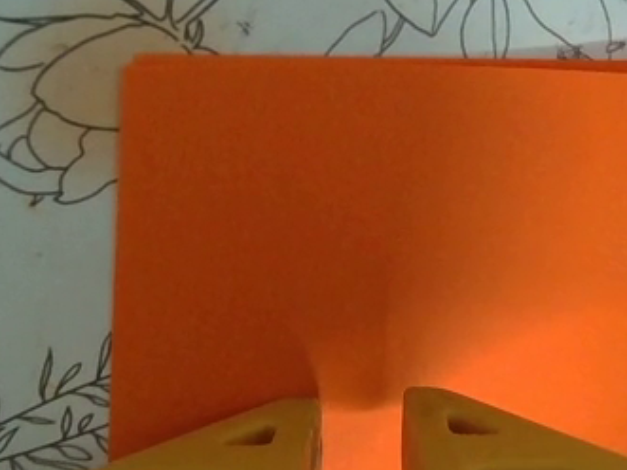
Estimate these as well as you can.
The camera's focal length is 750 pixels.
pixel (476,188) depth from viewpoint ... 86 millimeters
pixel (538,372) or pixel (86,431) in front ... pixel (86,431)
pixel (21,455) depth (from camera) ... 80 millimeters
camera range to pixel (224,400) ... 87 millimeters
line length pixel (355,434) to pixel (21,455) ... 41 millimeters
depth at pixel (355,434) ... 100 millimeters
